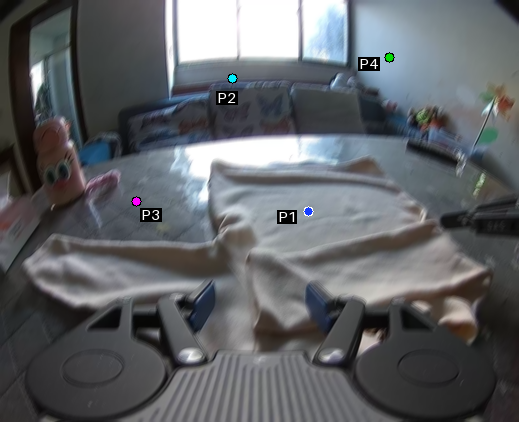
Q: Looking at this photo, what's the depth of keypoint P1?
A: Somewhere near 28.5 centimeters.
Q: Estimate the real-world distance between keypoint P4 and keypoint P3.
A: They're about 265.2 centimeters apart.
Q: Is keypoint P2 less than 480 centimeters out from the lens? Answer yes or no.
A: Yes
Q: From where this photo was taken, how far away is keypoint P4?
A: It's 173.0 centimeters away.
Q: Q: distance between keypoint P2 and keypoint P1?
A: Around 241.1 centimeters, point to point.
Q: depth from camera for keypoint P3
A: Around 31.4 centimeters.
